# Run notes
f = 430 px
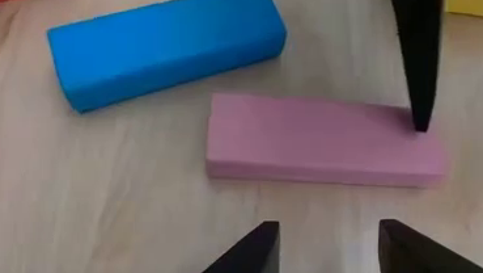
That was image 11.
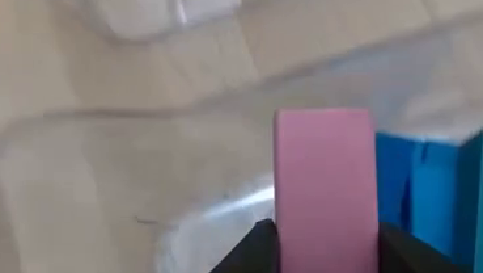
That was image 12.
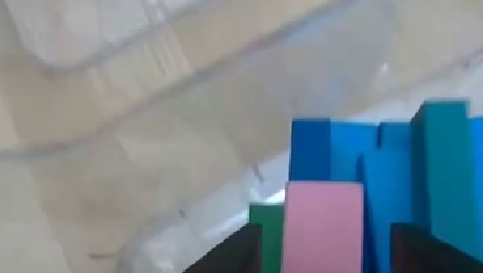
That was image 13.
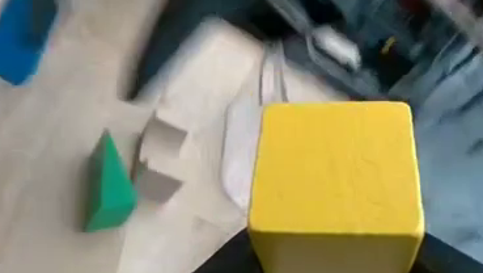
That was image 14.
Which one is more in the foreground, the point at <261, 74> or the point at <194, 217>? point at <194, 217>
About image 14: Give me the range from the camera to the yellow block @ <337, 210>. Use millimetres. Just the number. 76
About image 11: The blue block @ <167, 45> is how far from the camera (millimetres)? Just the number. 143
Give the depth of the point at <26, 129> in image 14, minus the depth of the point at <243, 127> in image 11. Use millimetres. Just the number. 165
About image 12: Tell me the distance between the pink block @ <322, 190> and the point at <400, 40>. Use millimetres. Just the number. 147
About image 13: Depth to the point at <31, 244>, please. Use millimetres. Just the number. 208
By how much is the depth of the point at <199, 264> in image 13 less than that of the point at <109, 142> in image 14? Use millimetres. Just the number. 214
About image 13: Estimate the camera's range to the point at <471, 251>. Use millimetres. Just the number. 114
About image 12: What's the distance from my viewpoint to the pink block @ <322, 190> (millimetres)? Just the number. 95
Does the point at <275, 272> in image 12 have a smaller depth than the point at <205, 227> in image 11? Yes.
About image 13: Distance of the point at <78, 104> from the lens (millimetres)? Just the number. 221
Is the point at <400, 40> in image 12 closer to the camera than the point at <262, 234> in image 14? No.
